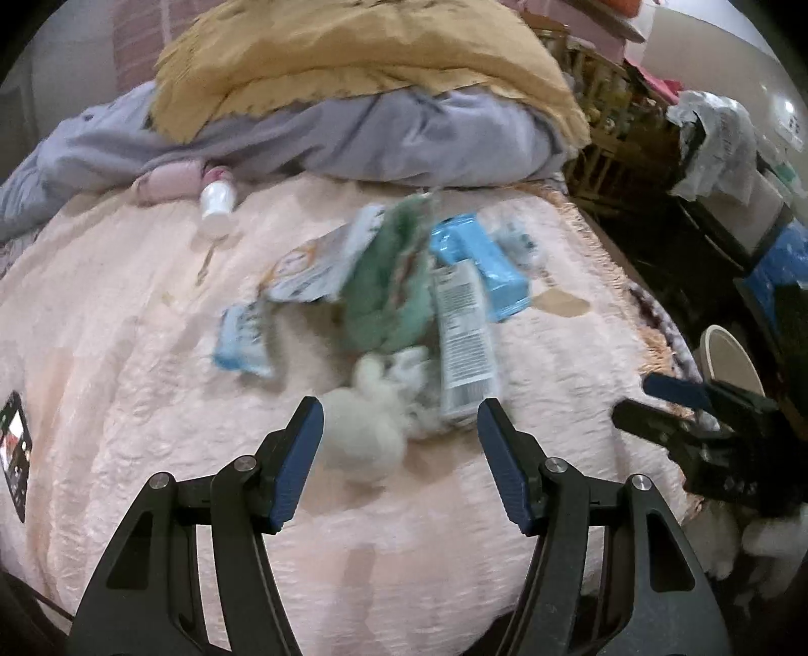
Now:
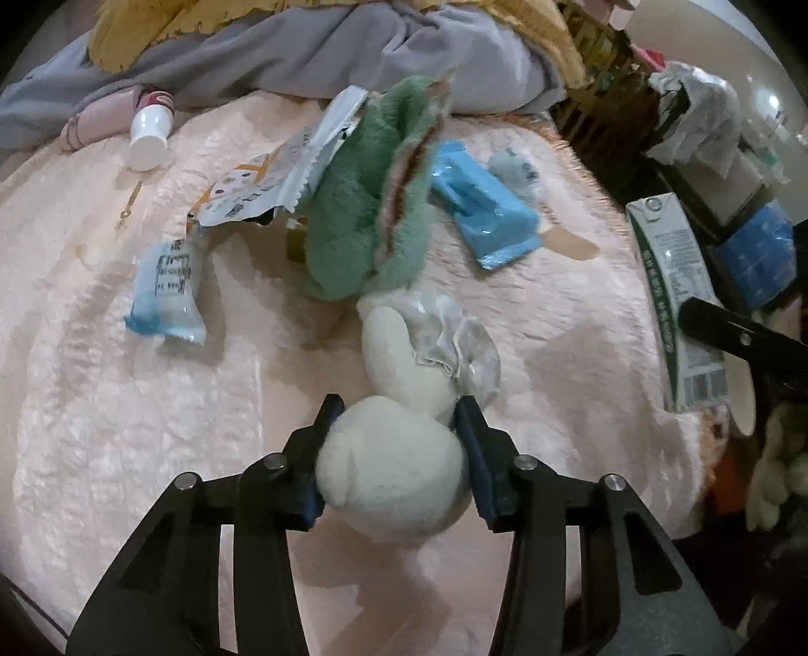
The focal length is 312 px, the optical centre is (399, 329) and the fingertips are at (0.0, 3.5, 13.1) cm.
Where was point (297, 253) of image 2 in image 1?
[338, 320]
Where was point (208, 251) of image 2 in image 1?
[274, 312]
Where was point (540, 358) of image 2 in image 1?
[518, 399]
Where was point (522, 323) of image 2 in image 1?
[507, 372]
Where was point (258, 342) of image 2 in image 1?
[309, 380]
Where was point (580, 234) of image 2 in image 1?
[573, 292]
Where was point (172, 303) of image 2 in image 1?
[250, 349]
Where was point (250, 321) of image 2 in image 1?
[304, 365]
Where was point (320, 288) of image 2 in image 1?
[354, 346]
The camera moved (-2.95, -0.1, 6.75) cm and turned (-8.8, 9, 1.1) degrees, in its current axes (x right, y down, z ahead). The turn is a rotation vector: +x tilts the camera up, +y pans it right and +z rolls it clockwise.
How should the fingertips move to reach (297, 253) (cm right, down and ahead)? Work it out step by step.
Match in image 1: (338, 320)
Lens distortion: too large to triangulate
Depth by eye: about 17.2 cm
Right of the camera: about -5.9 cm
Down from the camera: about -4.5 cm
From the fingertips = (right, down, depth) - fingertips = (-5.9, -4.5, 17.2) - (0.0, 3.5, 13.1) = (-5.9, -8.0, 4.1) cm
Between the fingers? no
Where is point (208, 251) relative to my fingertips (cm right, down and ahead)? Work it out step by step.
Match in image 1: (274, 312)
Lens distortion: too large to triangulate
Depth by eye: about 16.7 cm
Right of the camera: about -12.1 cm
Down from the camera: about -5.0 cm
From the fingertips = (right, down, depth) - fingertips = (-12.1, -5.0, 16.7) - (0.0, 3.5, 13.1) = (-12.1, -8.5, 3.6) cm
Between the fingers? no
